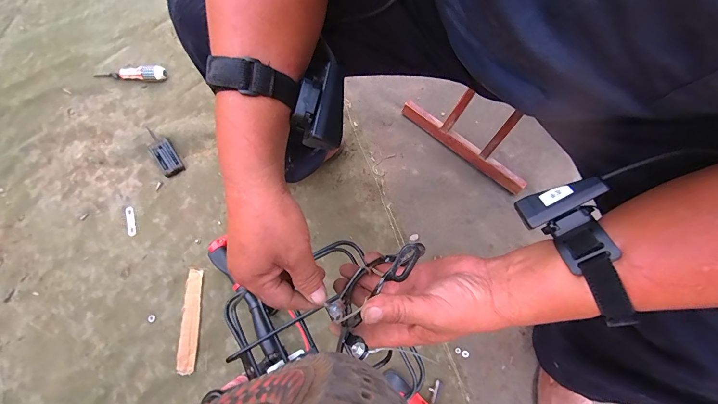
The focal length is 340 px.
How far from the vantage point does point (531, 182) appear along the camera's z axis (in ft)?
2.412

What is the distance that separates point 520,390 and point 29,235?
1084 mm

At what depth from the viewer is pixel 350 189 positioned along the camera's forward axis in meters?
0.750

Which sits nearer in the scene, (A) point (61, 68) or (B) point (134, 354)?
(B) point (134, 354)

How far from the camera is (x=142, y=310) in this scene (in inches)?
27.57

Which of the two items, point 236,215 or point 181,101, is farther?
point 181,101

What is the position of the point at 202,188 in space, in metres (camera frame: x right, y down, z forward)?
(-0.355, -0.030, 0.764)

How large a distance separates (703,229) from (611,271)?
0.060 m

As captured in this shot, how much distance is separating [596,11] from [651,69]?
0.168ft

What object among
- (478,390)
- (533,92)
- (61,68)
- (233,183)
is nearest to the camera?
(233,183)

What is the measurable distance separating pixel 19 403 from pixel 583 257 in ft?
3.296

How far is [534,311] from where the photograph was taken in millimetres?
276

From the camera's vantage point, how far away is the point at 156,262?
0.724 metres

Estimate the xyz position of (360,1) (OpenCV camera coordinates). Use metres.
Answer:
(0.002, -0.197, 0.329)

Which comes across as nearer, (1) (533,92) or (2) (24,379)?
(1) (533,92)

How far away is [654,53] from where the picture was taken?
0.193 metres

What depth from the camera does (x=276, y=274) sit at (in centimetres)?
28.4

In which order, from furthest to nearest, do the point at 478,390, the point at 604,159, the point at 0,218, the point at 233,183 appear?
the point at 0,218, the point at 478,390, the point at 604,159, the point at 233,183

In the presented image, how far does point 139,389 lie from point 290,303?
0.585 metres

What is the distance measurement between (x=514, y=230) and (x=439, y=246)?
169 millimetres

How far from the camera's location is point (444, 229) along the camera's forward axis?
728 millimetres

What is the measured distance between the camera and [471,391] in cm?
64.9

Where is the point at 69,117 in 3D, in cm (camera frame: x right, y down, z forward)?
(-70.2, -20.5, 81.6)
